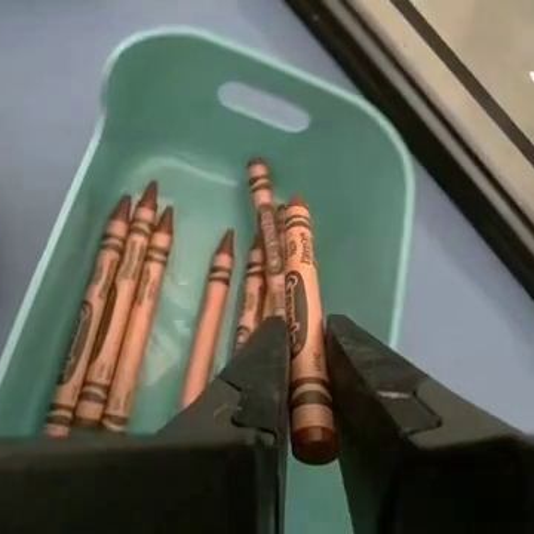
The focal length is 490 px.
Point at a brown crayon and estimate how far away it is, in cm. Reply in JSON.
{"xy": [94, 392], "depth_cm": 15.7}
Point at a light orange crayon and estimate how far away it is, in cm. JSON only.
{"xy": [315, 444], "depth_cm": 8.1}
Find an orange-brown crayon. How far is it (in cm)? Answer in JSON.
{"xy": [98, 294], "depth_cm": 16.7}
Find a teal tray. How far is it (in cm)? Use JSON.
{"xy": [177, 138], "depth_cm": 18.9}
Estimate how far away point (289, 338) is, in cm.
10.2
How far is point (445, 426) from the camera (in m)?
0.06
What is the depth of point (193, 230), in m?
0.19
